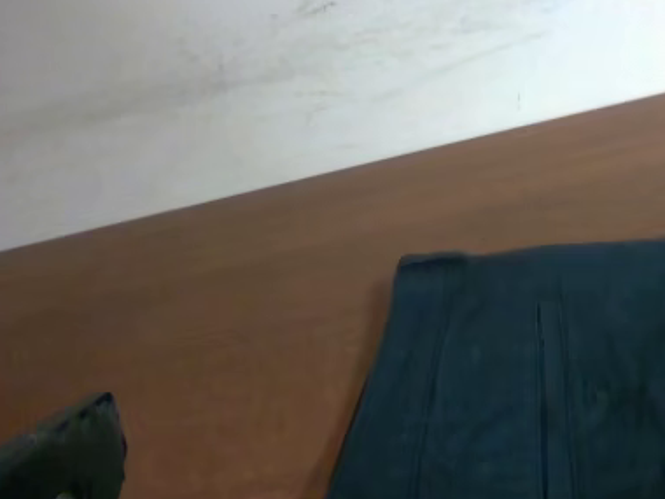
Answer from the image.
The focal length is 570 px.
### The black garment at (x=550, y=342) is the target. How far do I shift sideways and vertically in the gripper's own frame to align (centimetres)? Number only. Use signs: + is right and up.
(8.8, -14.3)

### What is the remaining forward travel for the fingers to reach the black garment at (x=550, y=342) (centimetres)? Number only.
20.2

